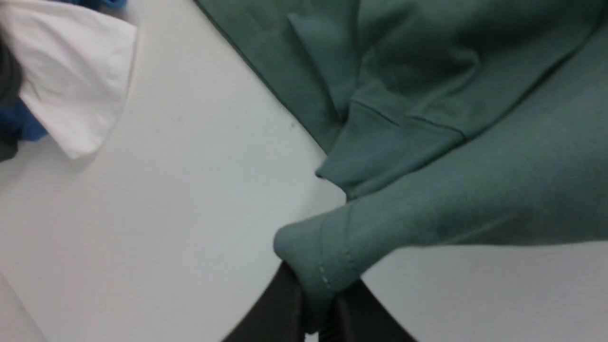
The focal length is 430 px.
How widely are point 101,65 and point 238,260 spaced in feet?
0.640

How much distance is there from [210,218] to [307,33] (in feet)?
0.546

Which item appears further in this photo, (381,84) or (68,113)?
(68,113)

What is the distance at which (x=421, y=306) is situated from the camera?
28.3 centimetres

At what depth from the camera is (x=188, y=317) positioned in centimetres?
37.9

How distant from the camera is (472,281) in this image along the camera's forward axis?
26.7 centimetres

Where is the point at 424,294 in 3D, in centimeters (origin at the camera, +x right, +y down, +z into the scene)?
(7.7, 7.7, 28.1)

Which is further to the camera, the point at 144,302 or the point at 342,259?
the point at 144,302

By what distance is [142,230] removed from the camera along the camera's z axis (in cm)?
39.2

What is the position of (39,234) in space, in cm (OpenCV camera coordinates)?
(-28.7, 6.2, 46.4)

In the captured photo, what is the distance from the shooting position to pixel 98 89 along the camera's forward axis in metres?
0.374

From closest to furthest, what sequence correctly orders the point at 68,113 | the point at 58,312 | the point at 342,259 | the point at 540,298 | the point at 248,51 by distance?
the point at 342,259, the point at 540,298, the point at 248,51, the point at 68,113, the point at 58,312

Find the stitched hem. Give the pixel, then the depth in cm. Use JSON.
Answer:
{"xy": [327, 266], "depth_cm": 10.1}

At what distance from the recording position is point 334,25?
28.5 centimetres

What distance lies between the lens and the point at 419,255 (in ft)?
0.918

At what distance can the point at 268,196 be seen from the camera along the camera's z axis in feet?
1.069

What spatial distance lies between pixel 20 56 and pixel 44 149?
12.5cm

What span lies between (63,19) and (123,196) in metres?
0.155

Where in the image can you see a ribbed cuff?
(379,147)
